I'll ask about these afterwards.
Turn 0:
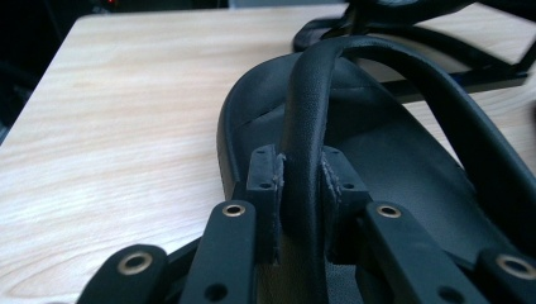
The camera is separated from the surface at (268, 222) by 7.8 centimeters.
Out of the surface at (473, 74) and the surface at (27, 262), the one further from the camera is the surface at (473, 74).
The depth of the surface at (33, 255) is 16.1 centimeters.
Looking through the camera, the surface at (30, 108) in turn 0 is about 26.5 centimeters away.
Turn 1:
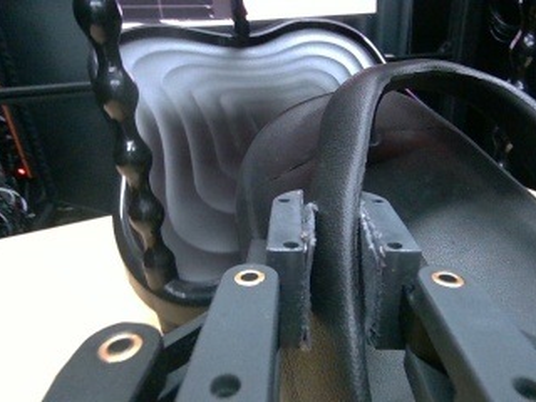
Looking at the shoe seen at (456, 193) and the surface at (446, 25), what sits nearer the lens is the shoe seen at (456, 193).
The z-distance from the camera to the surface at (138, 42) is 33.7 centimeters.
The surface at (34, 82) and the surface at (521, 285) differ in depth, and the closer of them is the surface at (521, 285).
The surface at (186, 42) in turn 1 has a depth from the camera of 34.8 centimeters.
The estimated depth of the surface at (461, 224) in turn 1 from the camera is 20.0 centimeters.
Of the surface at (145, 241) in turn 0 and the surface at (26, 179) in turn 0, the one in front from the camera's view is the surface at (145, 241) in turn 0.
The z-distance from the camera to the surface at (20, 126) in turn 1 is 167.8 centimeters.
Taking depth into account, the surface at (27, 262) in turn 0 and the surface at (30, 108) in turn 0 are 17.8 centimeters apart.
